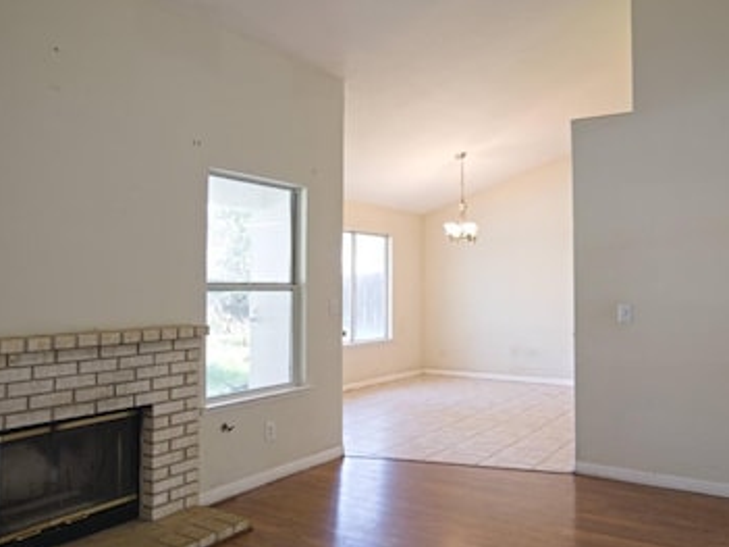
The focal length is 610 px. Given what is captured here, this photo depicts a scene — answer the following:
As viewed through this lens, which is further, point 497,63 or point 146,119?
point 497,63

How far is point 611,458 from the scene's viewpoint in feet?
13.6

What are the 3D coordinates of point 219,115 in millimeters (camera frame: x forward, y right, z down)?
(3986, -897, -1004)

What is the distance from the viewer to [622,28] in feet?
15.9

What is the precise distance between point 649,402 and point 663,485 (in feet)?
1.82

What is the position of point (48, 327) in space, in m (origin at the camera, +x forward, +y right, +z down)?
(3.21, -1.52, 0.26)

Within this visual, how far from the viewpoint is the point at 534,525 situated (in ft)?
11.1

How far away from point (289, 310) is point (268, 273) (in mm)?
327

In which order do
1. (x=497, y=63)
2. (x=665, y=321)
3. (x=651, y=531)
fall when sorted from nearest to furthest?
(x=651, y=531) < (x=665, y=321) < (x=497, y=63)

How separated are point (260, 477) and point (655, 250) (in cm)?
312

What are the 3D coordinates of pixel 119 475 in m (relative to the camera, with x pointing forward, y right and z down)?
(3.60, -1.33, 1.11)

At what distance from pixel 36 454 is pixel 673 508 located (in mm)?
3554

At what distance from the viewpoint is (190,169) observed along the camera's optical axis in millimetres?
3834

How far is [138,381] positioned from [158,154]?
1282mm

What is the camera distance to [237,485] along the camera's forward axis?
13.5ft

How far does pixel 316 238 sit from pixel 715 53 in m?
3.11

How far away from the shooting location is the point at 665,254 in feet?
13.0

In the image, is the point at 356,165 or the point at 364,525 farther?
the point at 356,165

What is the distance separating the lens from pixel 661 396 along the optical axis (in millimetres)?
3956

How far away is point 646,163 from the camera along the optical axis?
404 cm

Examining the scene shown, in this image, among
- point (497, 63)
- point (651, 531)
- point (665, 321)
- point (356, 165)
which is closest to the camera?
point (651, 531)

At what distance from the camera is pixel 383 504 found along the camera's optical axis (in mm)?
3814

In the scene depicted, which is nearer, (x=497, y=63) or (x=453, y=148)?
(x=497, y=63)
